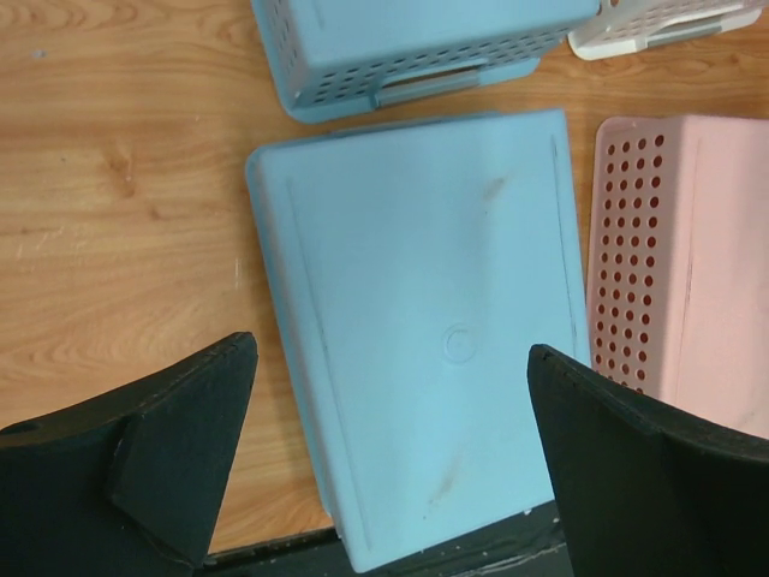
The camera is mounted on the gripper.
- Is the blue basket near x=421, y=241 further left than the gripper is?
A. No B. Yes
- A.
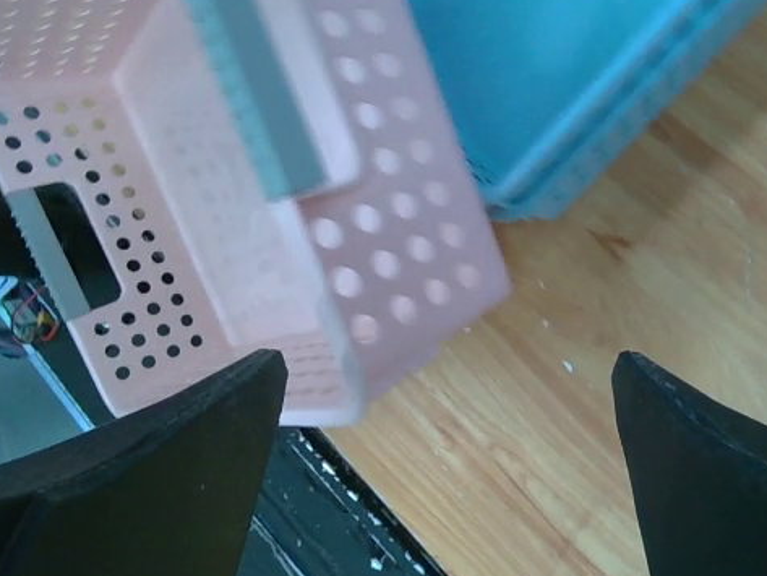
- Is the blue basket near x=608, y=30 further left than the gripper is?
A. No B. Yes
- A.
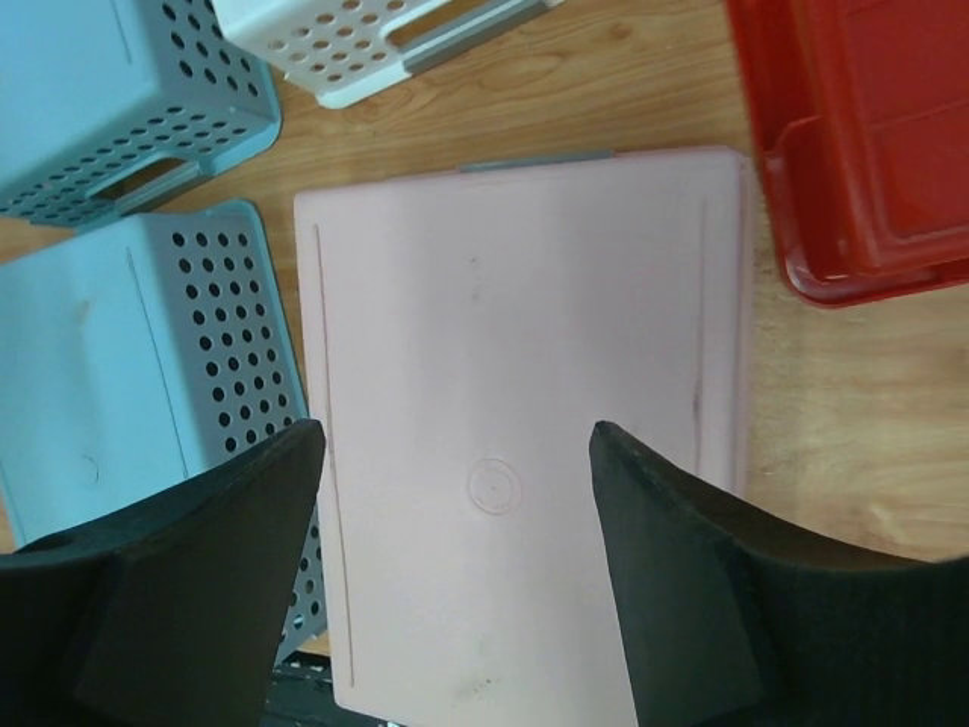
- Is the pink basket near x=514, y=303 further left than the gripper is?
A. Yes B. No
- B.
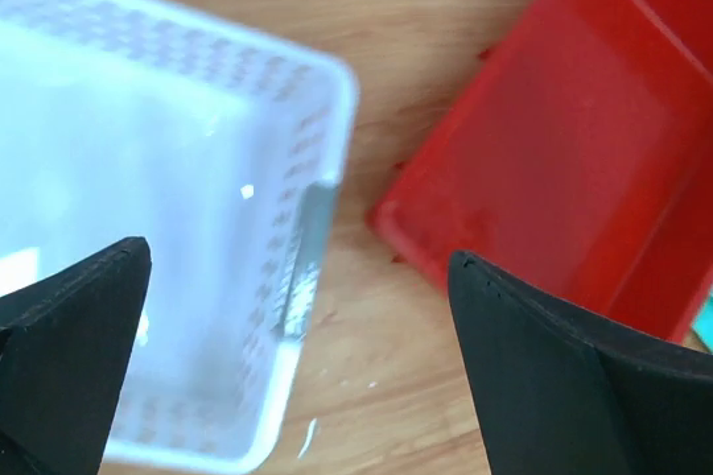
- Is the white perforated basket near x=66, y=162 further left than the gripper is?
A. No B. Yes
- B.
